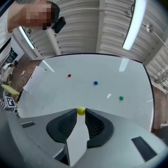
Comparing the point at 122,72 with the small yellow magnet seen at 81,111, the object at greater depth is the point at 122,72.
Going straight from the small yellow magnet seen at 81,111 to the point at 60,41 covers 222.5 cm.
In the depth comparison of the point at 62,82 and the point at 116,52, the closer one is the point at 62,82.
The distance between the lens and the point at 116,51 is 124.4 cm.
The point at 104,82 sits 24.6 cm from the camera.
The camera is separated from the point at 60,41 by 136.2 cm.
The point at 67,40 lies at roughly 131.2 cm from the camera.
